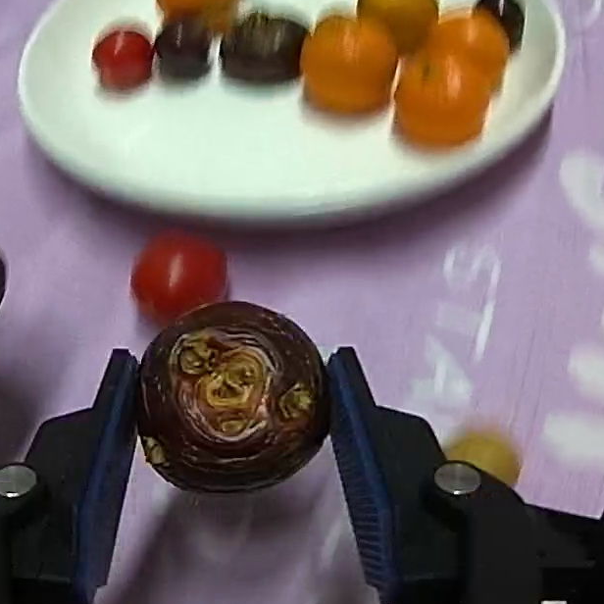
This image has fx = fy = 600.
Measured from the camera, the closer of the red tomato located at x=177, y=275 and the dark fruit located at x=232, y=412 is the dark fruit.
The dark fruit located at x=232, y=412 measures 0.035m across.
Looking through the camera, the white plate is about 0.249m away.
